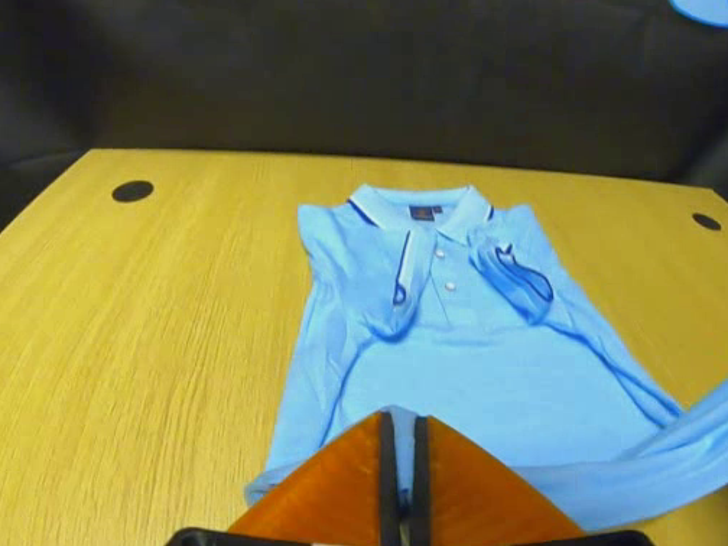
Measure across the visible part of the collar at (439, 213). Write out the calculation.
Actual size: about 15.7 cm
Edge pixels: (360, 213), (493, 214)
Size in the image = sqrt((493 - 360)^2 + (214 - 213)^2) = 133 px
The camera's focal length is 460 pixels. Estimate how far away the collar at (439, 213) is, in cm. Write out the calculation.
Depth = focal length * actual size / size in the image = 460 * 15.7 / 133 = 54.3 cm
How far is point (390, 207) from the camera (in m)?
0.510
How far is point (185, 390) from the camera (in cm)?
27.3
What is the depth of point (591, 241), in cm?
51.0
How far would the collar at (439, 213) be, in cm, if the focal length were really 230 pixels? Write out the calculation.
Depth = focal length * actual size / size in the image = 230 * 15.7 / 133 = 27.2 cm
